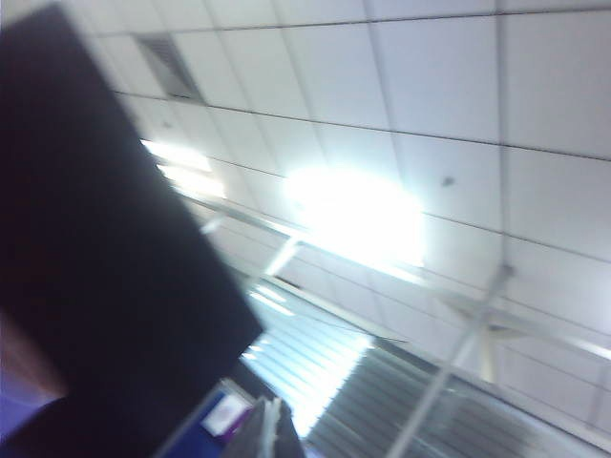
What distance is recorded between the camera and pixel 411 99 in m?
1.992

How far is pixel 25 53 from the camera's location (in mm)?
432

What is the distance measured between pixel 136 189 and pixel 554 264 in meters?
2.094

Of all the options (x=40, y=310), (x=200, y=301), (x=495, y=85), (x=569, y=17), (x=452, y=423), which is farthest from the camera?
(x=452, y=423)

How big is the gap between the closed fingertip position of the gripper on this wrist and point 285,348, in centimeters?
324.7

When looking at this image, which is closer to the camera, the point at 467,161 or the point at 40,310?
the point at 40,310

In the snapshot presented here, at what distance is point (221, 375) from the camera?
31.18 inches

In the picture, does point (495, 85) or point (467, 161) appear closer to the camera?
point (495, 85)

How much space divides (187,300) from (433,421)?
2.487m

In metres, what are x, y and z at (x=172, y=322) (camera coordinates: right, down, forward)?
(-0.218, 0.143, 0.670)

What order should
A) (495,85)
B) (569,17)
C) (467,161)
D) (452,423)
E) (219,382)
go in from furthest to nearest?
(452,423) > (467,161) > (495,85) > (569,17) > (219,382)

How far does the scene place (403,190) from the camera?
2.447m

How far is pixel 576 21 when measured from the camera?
4.503 ft

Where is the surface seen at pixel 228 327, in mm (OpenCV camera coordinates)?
(-150, 172, 764)

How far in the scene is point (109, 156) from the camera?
1.716ft

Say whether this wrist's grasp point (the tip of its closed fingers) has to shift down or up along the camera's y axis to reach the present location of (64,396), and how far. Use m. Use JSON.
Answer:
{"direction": "down", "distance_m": 0.183}

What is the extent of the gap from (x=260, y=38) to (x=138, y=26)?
1360 mm

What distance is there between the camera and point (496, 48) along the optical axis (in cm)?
158.2

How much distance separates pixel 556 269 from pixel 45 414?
2.185 meters

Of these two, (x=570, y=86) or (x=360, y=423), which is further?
(x=360, y=423)

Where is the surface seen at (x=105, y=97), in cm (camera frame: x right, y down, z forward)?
(-23.9, -15.2, 50.0)

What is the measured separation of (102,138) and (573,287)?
88.50 inches

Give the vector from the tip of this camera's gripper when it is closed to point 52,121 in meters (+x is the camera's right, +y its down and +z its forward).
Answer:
(-0.271, -0.155, 0.374)

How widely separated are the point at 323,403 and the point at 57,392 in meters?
2.516

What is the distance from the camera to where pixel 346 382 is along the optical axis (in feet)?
9.621

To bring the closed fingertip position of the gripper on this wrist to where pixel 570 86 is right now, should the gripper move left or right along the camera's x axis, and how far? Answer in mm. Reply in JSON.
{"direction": "right", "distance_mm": 902}

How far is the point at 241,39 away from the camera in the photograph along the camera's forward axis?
2.517 m
